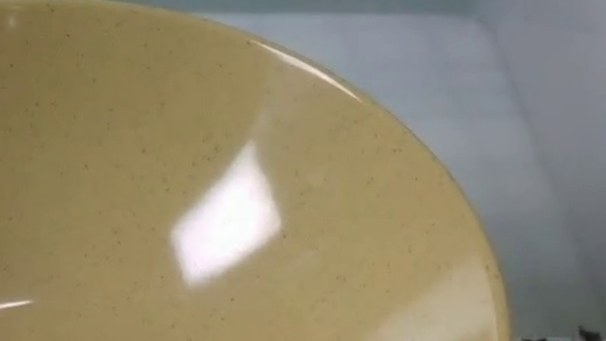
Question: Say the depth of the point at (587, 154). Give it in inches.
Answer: 19.8 in

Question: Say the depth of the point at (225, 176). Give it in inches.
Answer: 13.5 in

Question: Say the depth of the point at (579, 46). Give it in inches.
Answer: 20.3 in

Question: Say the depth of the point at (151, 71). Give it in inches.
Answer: 13.6 in

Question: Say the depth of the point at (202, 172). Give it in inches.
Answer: 13.6 in

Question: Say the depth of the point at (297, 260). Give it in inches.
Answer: 12.9 in

